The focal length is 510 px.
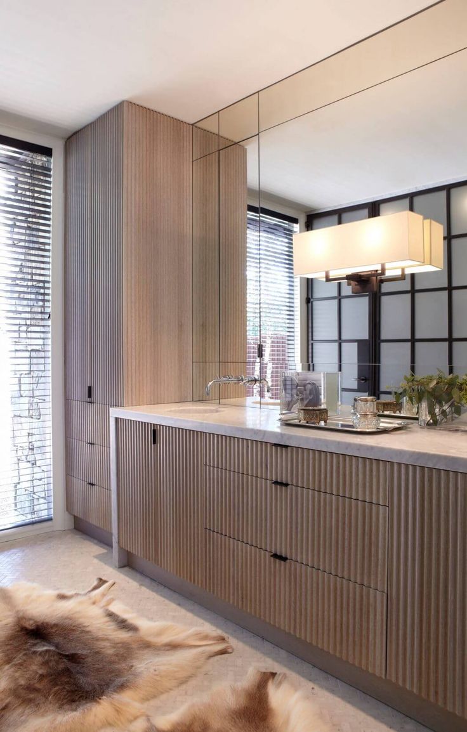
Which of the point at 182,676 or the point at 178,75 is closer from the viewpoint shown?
the point at 182,676

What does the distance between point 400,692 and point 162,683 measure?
77cm

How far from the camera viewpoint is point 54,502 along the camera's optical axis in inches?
127

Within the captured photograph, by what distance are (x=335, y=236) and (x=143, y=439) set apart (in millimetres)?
1311

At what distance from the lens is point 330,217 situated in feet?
7.31

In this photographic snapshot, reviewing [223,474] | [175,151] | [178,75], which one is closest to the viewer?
[223,474]

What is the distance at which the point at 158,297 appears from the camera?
289cm

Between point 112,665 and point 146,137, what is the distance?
2.55 m

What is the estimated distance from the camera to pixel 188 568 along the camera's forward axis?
88.1 inches

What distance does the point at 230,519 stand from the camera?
6.68 ft

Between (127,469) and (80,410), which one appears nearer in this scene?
(127,469)

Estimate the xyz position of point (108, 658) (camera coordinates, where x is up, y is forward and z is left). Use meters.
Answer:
(-1.06, 1.85, 0.45)

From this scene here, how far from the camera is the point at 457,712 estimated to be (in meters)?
1.34

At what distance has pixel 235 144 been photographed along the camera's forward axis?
2758 mm

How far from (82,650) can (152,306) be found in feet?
5.56

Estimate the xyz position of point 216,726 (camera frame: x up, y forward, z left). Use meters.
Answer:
(-1.06, 1.50, 0.05)

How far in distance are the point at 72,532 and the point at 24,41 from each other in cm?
265

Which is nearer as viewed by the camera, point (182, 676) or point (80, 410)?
point (182, 676)

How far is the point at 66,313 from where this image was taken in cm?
323

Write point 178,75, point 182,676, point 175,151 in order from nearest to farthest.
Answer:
1. point 182,676
2. point 178,75
3. point 175,151

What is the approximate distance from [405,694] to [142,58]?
106 inches

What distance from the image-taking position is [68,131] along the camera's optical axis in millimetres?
3127

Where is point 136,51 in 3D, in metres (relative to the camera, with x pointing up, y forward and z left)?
(1.41, 2.29, 0.43)
